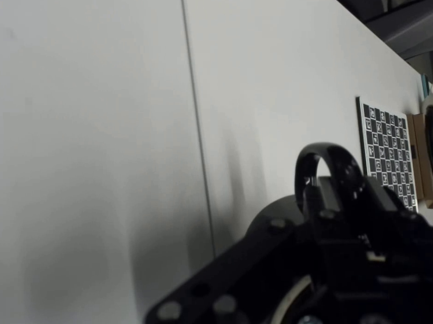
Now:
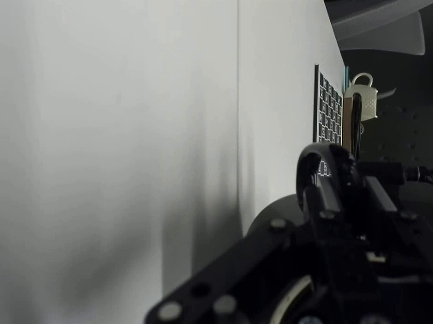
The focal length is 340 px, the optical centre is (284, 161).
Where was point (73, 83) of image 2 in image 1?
out of view
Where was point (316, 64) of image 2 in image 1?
[356, 96]
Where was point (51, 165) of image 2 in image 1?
out of view
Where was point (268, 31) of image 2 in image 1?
[257, 98]
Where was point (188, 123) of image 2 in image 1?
[123, 242]
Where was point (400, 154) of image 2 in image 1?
out of view
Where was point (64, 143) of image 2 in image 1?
out of view
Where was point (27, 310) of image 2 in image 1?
out of view
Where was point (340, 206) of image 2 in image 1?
on the gripper
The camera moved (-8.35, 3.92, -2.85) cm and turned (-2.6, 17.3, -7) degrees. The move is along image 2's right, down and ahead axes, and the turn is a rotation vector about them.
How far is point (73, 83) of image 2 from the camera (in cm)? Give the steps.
In image 1: out of view, so can't triangulate
Depth by eye ≈ 10.3 cm
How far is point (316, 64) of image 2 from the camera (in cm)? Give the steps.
In image 1: (356, 96)
Lens distortion: small
With the camera's turn undone = (356, 96) rotated by (2.6, -17.3, 7) degrees = (261, 84)
Disparity in x = 261 − 316 = -55 px
Pixels from centre = 261 − 284 = -23 px
Depth = (focal length × move right − pixels from centre × move ahead) ÷ disparity = (340 × (-8.35) − (-23) × (-2.85)) ÷ (-55) = (-2839 − 65.55) ÷ (-55) = -2904.55 ÷ (-55) = 52.8 cm
